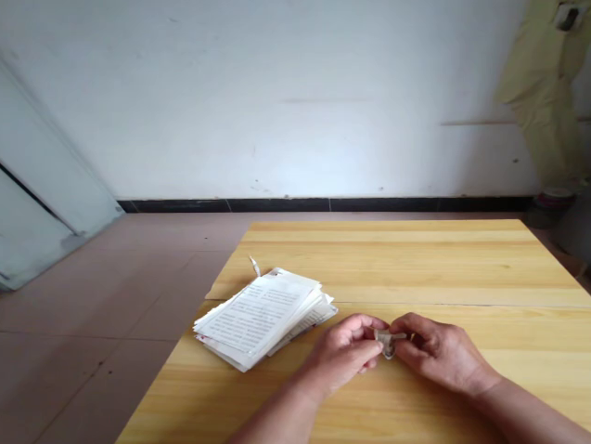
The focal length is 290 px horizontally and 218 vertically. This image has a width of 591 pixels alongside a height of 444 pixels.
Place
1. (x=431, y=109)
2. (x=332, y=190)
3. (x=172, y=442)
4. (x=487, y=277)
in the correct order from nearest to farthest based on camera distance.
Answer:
(x=172, y=442), (x=487, y=277), (x=431, y=109), (x=332, y=190)

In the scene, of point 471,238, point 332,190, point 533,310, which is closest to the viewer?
point 533,310

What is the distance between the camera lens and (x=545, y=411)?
201 millimetres

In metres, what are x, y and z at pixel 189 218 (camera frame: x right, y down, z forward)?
(-0.660, -0.015, 1.968)

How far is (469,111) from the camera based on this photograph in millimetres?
1301

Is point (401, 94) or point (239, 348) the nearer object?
point (239, 348)

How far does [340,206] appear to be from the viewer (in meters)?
1.717

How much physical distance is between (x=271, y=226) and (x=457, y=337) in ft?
1.619

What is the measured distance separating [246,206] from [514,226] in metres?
1.502

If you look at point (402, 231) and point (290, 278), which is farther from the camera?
point (402, 231)

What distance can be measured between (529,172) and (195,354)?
1711mm

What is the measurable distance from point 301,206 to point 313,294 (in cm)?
137.1

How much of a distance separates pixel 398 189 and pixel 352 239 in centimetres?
114.1

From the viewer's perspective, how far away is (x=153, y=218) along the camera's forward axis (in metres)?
2.032

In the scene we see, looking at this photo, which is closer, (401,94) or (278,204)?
(401,94)

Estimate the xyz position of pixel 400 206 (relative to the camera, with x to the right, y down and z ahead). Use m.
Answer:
(0.602, -0.117, 1.659)

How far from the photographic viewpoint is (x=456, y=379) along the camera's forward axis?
0.784ft

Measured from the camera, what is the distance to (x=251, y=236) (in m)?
0.661

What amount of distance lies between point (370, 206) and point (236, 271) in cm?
129.1

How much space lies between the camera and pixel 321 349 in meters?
0.290

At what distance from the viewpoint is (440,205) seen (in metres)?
1.618

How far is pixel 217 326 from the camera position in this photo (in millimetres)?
388

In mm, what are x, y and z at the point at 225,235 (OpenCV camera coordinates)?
(-380, 100, 1663)
